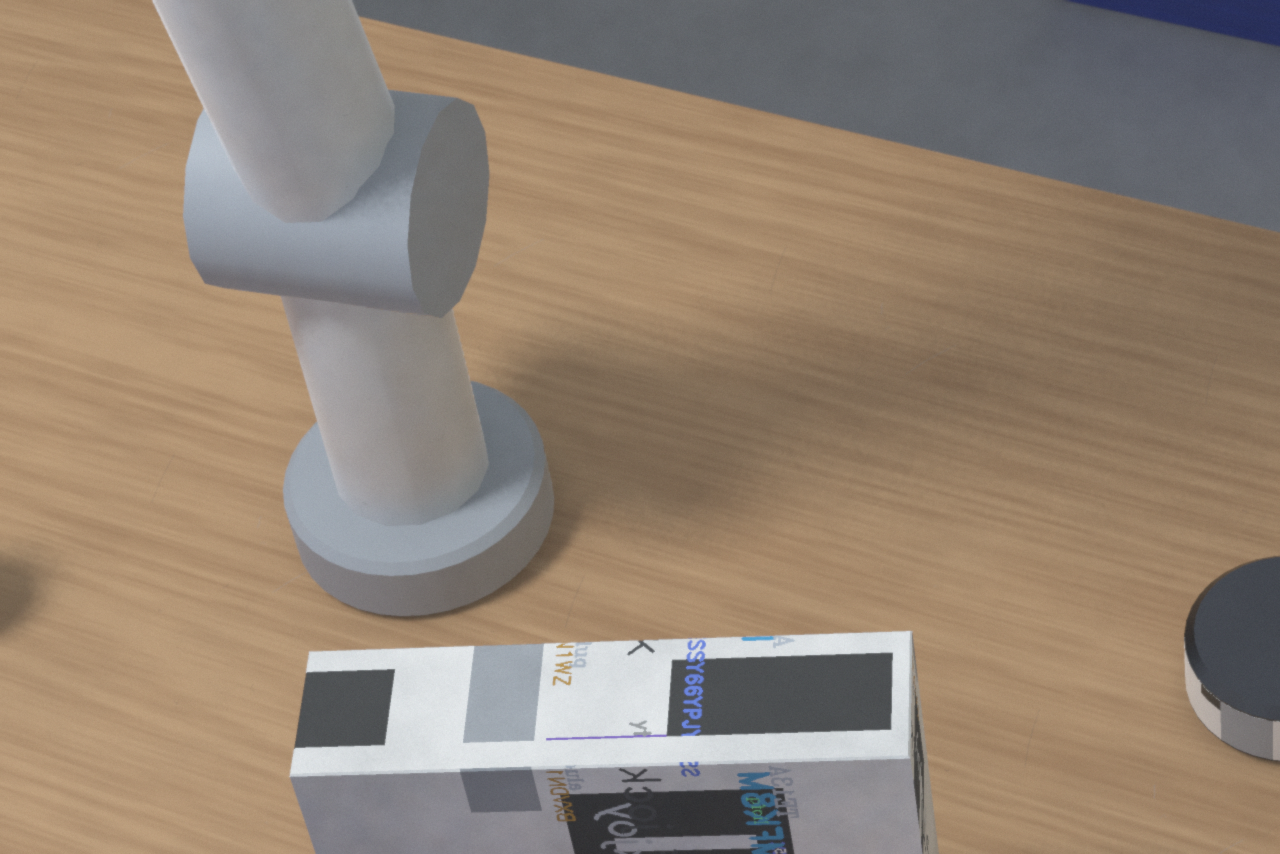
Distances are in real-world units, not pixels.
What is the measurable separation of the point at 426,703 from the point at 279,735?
22.3 centimetres

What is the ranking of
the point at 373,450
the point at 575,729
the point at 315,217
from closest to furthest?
the point at 575,729, the point at 315,217, the point at 373,450

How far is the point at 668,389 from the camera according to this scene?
5.302 ft

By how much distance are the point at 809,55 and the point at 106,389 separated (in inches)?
58.75

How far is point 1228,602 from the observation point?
1.448 metres

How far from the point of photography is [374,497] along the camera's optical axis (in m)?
1.524

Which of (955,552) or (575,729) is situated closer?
(575,729)

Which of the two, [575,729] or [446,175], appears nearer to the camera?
[575,729]

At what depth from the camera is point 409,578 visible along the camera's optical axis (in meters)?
1.522

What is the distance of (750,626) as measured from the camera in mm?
1518

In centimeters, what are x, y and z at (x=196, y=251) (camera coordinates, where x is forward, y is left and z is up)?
(142.0, 17.5, 6.9)

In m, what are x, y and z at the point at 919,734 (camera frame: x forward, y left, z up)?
(1.312, -0.102, -0.112)

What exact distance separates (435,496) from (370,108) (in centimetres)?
21.8

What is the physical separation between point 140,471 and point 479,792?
391 mm

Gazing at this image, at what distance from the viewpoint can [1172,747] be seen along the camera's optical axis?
144.7cm

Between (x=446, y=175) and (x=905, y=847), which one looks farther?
(x=446, y=175)

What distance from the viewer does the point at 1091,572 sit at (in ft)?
4.964

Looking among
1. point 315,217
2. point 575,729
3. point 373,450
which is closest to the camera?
point 575,729

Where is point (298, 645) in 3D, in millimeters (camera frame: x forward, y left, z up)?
(1543, 147, -94)

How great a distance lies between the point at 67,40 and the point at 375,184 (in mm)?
500

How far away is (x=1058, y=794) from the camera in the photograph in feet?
4.720

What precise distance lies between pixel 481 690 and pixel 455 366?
0.745ft

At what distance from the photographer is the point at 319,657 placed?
1324 mm
